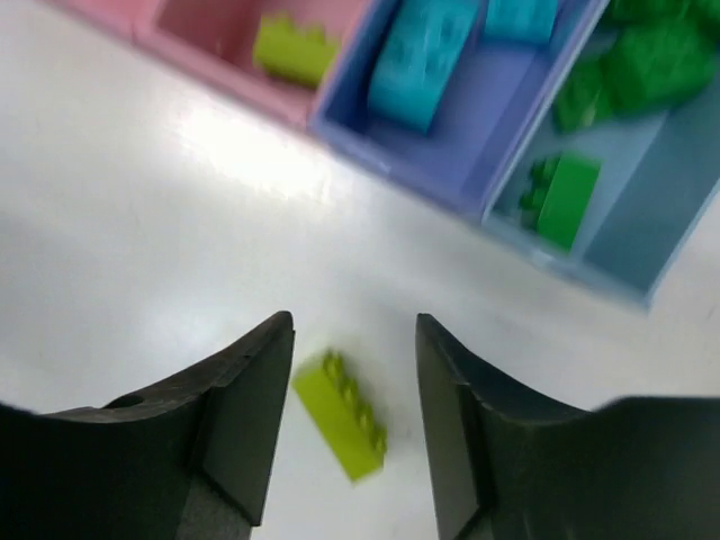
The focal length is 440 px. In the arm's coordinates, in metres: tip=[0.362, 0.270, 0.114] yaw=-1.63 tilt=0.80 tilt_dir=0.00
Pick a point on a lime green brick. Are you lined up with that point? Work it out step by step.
Lime green brick: at (349, 426)
Spot straight below the gripper: (372, 288)
Offset right in the picture ≈ -0.010 m
Offset up in the picture ≈ -0.066 m
Picture right, in the arm's axes = (cos(yaw), sin(yaw)) = (cos(-1.63), sin(-1.63)) = (-0.059, -0.998)
Picture up, in the arm's axes = (-sin(yaw), cos(yaw)) = (0.998, -0.059)
Move = offset right × picture right + offset up × picture up = -0.010 × (-0.059, -0.998) + (-0.066) × (0.998, -0.059) = (-0.065, 0.014) m
New position = tip + move = (0.362, 0.270) + (-0.065, 0.014) = (0.297, 0.284) m
Length of the move = √((-0.065)² + 0.014²) = 0.066 m
Lined up (within 0.02 m)? 0.066 ≥ 0.02, so no
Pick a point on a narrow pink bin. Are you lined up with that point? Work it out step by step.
Narrow pink bin: at (206, 36)
Spot straight below the gripper: (372, 288)
Offset right in the picture ≈ -0.075 m
Offset up in the picture ≈ 0.123 m
Picture right, in the arm's axes = (cos(yaw), sin(yaw)) = (cos(-1.63), sin(-1.63)) = (-0.059, -0.998)
Picture up, in the arm's axes = (-sin(yaw), cos(yaw)) = (0.998, -0.059)
Move = offset right × picture right + offset up × picture up = -0.075 × (-0.059, -0.998) + 0.123 × (0.998, -0.059) = (0.127, 0.068) m
New position = tip + move = (0.362, 0.270) + (0.127, 0.068) = (0.489, 0.338) m
Length of the move = √(0.127² + 0.068²) = 0.144 m
Lined up (within 0.02 m)? 0.144 ≥ 0.02, so no
